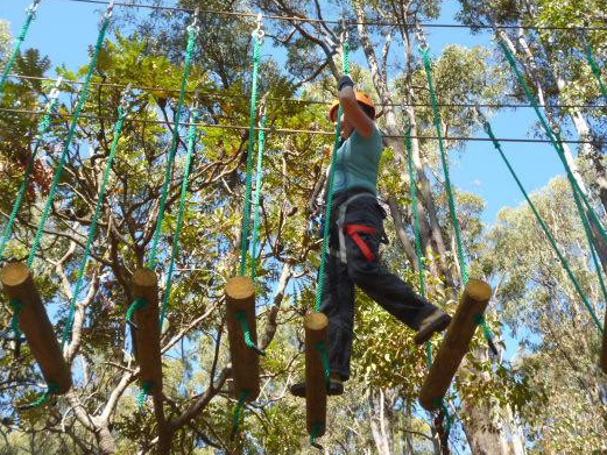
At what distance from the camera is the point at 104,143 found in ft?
17.6

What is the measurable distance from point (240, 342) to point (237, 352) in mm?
51

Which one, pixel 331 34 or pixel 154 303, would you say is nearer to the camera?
pixel 154 303

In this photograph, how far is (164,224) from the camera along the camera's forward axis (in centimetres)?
626

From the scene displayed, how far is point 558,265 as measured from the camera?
16.2 metres

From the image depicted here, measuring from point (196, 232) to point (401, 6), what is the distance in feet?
22.1

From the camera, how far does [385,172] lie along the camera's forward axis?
7883mm

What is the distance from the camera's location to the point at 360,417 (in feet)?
55.6

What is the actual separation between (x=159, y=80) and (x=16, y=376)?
4359 mm

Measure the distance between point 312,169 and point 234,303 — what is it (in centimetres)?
398

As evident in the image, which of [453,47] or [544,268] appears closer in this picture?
[453,47]

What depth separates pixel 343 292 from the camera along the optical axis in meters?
3.06

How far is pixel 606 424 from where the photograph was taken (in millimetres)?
8817

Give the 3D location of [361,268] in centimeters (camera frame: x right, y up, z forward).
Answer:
(25, -17, 288)

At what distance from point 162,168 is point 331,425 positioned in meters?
11.6

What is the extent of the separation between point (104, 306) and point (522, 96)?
30.0 feet

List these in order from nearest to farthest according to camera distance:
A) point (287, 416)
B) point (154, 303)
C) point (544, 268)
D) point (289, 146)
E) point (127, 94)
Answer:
point (154, 303), point (127, 94), point (289, 146), point (287, 416), point (544, 268)

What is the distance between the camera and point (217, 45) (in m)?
10.2

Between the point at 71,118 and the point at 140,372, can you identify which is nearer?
the point at 140,372

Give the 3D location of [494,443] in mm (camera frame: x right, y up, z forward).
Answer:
(2232, -2531, 7819)

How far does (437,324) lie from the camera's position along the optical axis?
8.82 ft

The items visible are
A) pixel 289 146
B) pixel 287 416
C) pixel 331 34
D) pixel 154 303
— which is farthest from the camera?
pixel 331 34

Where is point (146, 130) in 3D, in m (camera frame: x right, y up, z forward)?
(-1.39, 0.86, 6.02)
